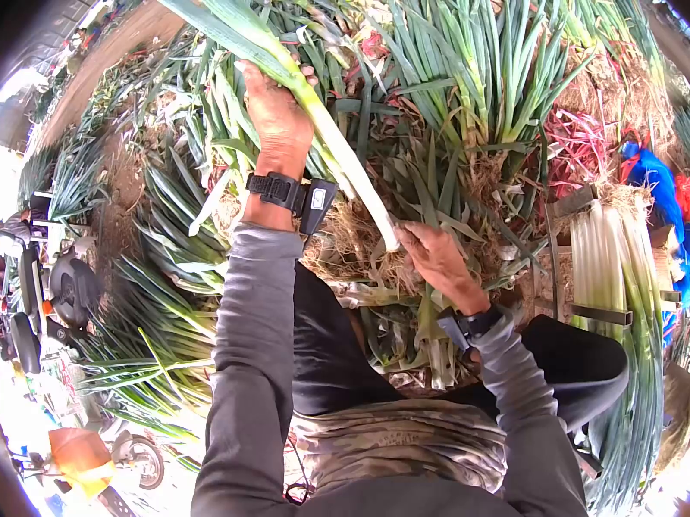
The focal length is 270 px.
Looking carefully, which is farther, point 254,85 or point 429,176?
point 429,176

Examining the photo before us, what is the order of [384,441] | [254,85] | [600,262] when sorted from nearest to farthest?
[254,85], [384,441], [600,262]

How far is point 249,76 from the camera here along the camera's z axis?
0.24 m

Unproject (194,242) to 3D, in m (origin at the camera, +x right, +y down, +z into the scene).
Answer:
(-0.519, -0.059, 0.806)

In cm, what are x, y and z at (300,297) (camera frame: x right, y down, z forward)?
(-6.2, 5.4, 36.6)

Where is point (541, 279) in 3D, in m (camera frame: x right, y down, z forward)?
(0.607, 0.062, 0.659)

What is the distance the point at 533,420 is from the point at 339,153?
17.64 inches

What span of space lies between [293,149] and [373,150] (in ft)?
1.68

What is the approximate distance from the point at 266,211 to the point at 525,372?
0.40 meters

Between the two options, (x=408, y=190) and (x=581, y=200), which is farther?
(x=408, y=190)

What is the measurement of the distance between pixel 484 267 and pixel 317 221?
1.784 ft

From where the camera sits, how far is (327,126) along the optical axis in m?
0.32

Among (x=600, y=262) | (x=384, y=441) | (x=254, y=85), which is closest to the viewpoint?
(x=254, y=85)

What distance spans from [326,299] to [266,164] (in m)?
0.21

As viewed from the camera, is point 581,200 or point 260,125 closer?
point 260,125

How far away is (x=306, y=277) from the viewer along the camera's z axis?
37.4 centimetres

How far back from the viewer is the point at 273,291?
0.988ft

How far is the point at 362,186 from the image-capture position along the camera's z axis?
1.233 feet

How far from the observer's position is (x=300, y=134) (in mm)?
292

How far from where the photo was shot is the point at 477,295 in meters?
0.34

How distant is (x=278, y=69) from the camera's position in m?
0.26

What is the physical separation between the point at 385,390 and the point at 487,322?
0.781 feet

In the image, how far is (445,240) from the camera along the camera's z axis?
0.36 m
